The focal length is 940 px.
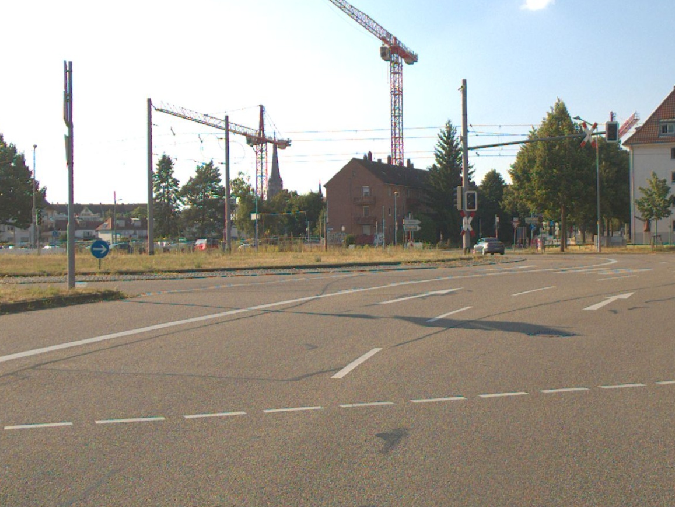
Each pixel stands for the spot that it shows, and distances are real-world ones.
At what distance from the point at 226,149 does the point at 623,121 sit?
26.2 meters

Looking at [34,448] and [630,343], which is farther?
[630,343]

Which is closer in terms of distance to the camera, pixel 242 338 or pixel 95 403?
pixel 95 403

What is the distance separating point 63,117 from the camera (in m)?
20.2

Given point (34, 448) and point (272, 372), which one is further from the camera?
point (272, 372)

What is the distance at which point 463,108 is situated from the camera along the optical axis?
48.2 m

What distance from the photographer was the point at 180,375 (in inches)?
402

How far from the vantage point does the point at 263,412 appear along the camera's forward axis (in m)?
8.26

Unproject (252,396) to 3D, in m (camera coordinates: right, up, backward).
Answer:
(-0.80, -1.29, -8.97)

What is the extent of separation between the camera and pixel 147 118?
175 feet

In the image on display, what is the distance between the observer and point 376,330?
1489 centimetres

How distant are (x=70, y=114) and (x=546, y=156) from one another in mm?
59655

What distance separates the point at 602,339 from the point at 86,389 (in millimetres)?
7400

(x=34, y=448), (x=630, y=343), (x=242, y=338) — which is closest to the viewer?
(x=34, y=448)

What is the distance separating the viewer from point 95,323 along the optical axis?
52.5 feet

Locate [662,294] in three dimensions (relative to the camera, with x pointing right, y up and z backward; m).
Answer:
(7.46, -0.89, -21.36)

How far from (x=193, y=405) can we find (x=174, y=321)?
793cm

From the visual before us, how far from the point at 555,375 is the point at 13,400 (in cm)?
549

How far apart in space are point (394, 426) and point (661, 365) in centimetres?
458

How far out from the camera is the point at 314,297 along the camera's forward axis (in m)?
21.8

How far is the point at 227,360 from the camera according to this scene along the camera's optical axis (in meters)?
11.4

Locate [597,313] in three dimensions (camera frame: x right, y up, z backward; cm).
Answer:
(479, -105, -1720)

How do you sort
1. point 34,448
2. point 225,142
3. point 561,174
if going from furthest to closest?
point 561,174 > point 225,142 > point 34,448
